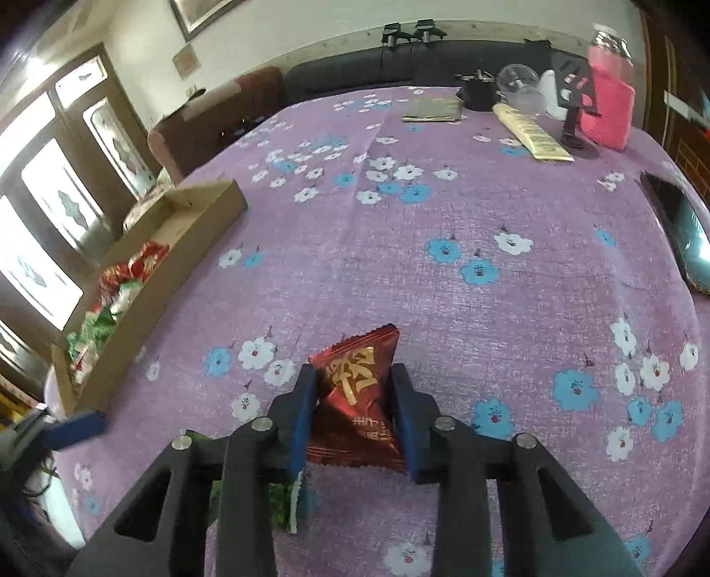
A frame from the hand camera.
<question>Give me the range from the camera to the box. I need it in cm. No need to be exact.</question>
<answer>22 centimetres</answer>
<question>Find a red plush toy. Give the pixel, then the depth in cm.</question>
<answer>This photo doesn't show any red plush toy.</answer>
